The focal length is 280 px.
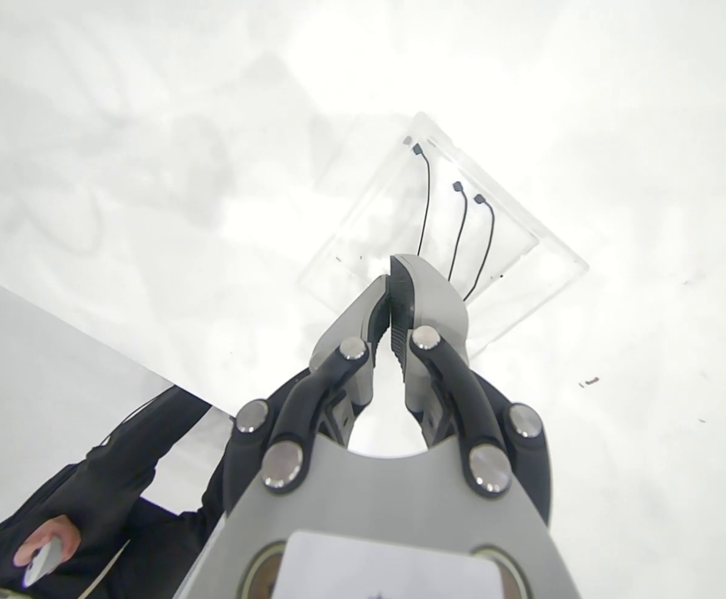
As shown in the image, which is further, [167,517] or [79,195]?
[167,517]

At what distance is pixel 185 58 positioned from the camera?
135mm

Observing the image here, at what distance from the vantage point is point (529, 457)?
0.207 feet

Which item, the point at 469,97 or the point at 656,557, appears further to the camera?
the point at 656,557

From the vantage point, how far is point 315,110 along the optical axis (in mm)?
132

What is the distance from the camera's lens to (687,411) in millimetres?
160

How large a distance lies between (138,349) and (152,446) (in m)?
0.68

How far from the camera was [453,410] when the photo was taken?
0.07 meters

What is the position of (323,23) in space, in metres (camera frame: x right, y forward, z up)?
(-0.018, 0.114, 0.127)

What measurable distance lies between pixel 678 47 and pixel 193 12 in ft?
0.71

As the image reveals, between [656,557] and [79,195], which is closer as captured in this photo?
[79,195]

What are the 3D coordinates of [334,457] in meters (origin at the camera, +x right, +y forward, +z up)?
(-0.006, 0.066, -0.035)

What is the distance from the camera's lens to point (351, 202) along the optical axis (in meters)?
0.15

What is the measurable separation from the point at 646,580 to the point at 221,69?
1.641 feet

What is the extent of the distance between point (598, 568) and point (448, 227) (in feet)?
1.11

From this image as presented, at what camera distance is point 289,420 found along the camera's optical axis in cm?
7.1

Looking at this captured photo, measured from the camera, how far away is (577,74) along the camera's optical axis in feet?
0.33
